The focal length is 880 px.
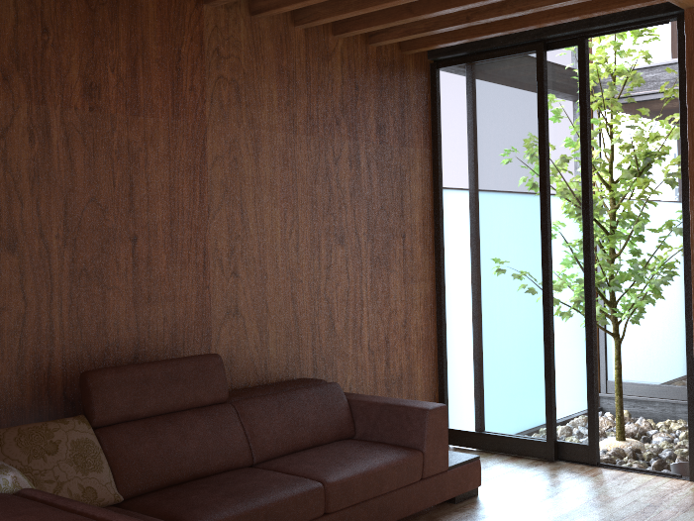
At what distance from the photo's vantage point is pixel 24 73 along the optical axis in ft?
11.0

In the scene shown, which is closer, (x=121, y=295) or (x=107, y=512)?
(x=107, y=512)

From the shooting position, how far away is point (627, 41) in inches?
256

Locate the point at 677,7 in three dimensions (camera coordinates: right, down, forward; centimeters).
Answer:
(160, -122, 413)

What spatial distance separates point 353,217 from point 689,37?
6.24 ft

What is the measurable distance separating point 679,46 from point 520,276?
4.81 ft

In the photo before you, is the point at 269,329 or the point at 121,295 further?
the point at 269,329

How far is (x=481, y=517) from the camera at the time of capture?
12.5 feet

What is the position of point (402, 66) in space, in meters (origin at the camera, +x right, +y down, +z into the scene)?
(0.32, -1.11, 4.99)

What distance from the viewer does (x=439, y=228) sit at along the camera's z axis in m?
5.17

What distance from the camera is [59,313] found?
11.3 feet

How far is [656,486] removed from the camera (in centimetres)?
416

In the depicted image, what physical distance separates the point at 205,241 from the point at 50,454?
1233 millimetres

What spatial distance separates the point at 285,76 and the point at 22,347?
1808 mm

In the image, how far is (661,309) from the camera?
252 inches

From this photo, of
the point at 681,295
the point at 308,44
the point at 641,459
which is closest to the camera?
the point at 308,44

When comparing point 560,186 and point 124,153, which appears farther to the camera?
point 560,186

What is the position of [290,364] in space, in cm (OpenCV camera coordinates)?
(-27, 51, 433)

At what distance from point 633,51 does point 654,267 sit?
4.61 feet

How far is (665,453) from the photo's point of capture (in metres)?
5.19

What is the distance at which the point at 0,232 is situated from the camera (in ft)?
10.7

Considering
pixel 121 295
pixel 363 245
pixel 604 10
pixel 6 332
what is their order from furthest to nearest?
pixel 363 245 > pixel 604 10 > pixel 121 295 > pixel 6 332

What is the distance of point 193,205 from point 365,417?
1244 millimetres
